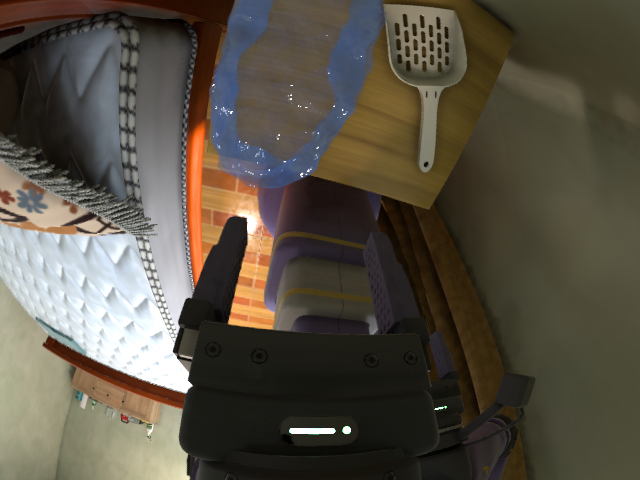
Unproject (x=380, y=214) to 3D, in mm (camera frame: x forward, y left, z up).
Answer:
(974, -245, 103)

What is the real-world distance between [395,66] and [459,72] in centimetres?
10.0

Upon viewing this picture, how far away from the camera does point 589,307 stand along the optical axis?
0.24 metres

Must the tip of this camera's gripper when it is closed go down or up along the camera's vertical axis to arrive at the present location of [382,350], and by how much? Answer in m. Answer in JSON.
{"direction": "down", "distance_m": 0.035}

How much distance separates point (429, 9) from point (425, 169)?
10.49 inches

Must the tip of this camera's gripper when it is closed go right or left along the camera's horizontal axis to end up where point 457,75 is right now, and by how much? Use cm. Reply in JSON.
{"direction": "right", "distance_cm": 21.0}

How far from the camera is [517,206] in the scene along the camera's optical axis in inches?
18.44

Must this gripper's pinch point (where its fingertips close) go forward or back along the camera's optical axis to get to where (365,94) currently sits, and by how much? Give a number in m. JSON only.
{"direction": "forward", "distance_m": 0.185}

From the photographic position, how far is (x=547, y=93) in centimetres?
33.8

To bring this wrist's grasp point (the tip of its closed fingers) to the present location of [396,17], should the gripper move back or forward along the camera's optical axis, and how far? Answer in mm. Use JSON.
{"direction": "forward", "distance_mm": 97}

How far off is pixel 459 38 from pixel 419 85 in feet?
0.35

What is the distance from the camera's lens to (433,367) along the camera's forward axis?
1.722 ft

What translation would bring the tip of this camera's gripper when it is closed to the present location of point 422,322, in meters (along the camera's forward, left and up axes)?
(-0.043, -0.046, -0.034)

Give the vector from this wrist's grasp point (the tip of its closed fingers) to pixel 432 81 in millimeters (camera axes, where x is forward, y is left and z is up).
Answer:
(156, -173, 233)

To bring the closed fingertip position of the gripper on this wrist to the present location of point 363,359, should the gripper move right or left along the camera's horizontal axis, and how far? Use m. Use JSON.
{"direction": "right", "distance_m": 0.018}

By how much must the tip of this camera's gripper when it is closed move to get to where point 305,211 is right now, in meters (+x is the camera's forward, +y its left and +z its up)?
(0.415, 0.026, 0.061)

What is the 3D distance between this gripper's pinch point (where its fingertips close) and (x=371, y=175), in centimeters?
31.0

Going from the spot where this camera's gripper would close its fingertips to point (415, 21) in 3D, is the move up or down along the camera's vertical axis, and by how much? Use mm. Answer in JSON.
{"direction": "up", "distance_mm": 301}

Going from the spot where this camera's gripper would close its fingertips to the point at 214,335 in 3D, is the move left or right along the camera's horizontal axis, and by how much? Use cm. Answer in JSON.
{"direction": "left", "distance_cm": 2.4}

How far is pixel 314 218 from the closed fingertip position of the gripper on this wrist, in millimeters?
405
